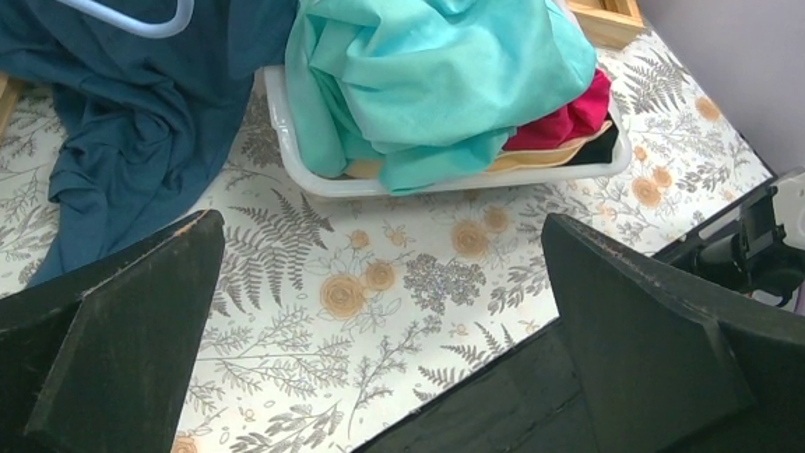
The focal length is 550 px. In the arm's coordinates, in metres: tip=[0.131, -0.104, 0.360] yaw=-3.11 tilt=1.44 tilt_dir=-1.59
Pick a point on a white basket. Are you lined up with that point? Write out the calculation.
White basket: pixel (331, 188)
Going straight down, the gripper lands at: (243, 399)
Error right in the picture ≈ 0.036 m
Error up in the picture ≈ 0.138 m
Picture right, in the arm's axes = (cos(yaw), sin(yaw)) = (cos(-3.11), sin(-3.11)) = (-1.000, -0.032)
Picture up, in the arm's axes = (-sin(yaw), cos(yaw)) = (0.032, -1.000)
Move = error right × picture right + error up × picture up = 0.036 × (-1.000, -0.032) + 0.138 × (0.032, -1.000) = (-0.032, -0.139) m
New position = tip + move = (0.131, -0.104) + (-0.032, -0.139) = (0.099, -0.243) m
Distance to move = √((-0.032)² + (-0.139)²) = 0.143 m
Lined up (within 0.02 m)? 0.143 ≥ 0.02, so no
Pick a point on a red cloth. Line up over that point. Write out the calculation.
Red cloth: pixel (580, 118)
Going straight down, the gripper lands at: (243, 399)
Error right in the picture ≈ 0.261 m
Error up in the picture ≈ 0.237 m
Picture right, in the arm's axes = (cos(yaw), sin(yaw)) = (cos(-3.11), sin(-3.11)) = (-1.000, -0.032)
Picture up, in the arm's axes = (-sin(yaw), cos(yaw)) = (0.032, -1.000)
Move = error right × picture right + error up × picture up = 0.261 × (-1.000, -0.032) + 0.237 × (0.032, -1.000) = (-0.253, -0.245) m
New position = tip + move = (0.131, -0.104) + (-0.253, -0.245) = (-0.122, -0.349) m
Distance to move = √((-0.253)² + (-0.245)²) = 0.352 m
Lined up to begin with (within 0.02 m)? 0.352 ≥ 0.02, so no
